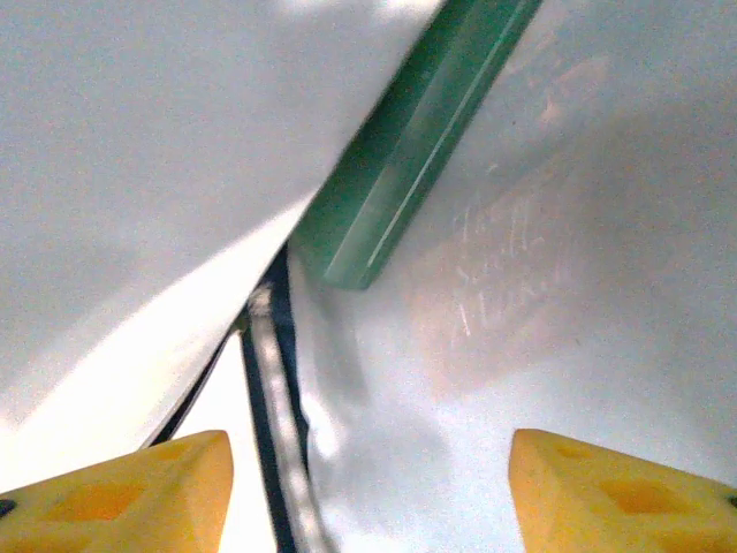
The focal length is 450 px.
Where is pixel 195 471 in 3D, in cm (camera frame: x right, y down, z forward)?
(-2.9, 3.2, 7.5)

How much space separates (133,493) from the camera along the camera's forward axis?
7.0cm

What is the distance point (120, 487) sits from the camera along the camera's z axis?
70 millimetres

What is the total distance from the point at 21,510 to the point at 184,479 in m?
0.021

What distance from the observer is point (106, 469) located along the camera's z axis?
73mm

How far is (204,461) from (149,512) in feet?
0.057

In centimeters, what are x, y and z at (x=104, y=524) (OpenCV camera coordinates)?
(-3.5, 3.2, 5.9)

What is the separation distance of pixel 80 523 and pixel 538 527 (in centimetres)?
7.3

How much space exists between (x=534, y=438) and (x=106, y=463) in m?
0.075

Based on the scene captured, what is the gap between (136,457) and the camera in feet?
0.252

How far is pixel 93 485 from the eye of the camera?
0.227 feet

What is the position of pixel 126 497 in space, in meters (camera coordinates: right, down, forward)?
(-0.038, 0.034, 0.071)

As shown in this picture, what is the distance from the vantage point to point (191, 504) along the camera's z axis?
2.89 inches

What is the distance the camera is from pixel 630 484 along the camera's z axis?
0.071 metres

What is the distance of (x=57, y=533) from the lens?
5.7cm

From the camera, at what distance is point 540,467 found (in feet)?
0.257
